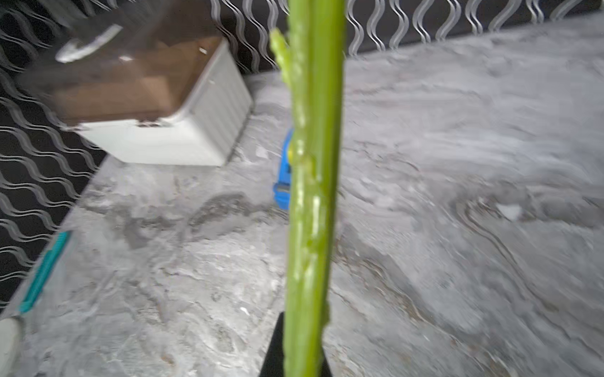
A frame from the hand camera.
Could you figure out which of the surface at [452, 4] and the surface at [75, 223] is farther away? the surface at [75, 223]
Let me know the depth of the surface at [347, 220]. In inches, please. around 12.8 inches
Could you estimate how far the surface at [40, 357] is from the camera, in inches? around 14.5 inches
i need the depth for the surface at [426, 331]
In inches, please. around 9.5 inches
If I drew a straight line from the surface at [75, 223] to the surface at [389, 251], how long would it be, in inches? around 25.3 inches
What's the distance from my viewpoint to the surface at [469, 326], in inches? around 9.2 inches
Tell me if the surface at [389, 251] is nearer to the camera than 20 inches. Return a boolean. true
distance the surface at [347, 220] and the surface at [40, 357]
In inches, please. around 20.6 inches
